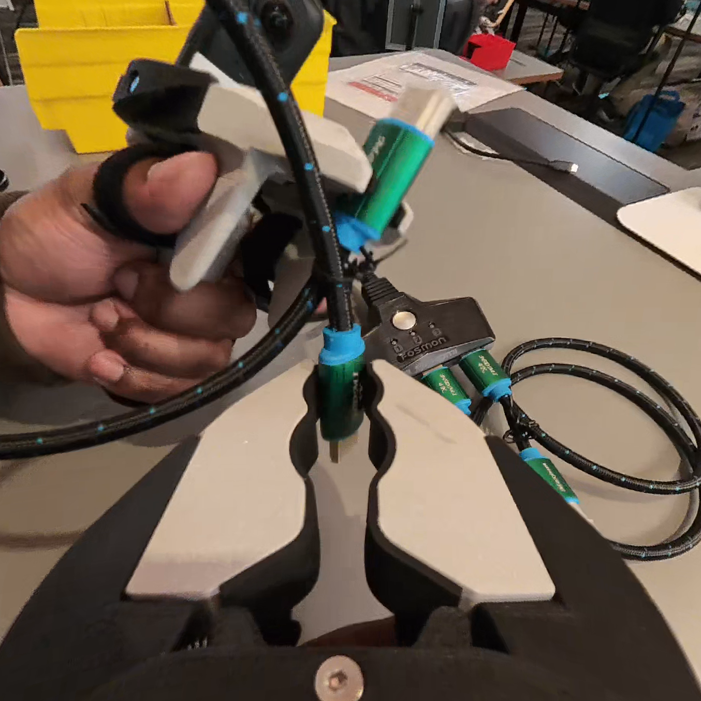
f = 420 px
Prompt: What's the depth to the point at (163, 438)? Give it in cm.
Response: About 23.2 centimeters

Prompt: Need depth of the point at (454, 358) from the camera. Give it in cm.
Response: About 25.4 centimeters

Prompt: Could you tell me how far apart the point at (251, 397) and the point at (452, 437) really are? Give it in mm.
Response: About 51 millimeters

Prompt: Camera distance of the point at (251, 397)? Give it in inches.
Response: About 4.2 inches

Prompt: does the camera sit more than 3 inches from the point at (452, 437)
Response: Yes

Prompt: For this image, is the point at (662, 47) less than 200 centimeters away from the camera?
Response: No

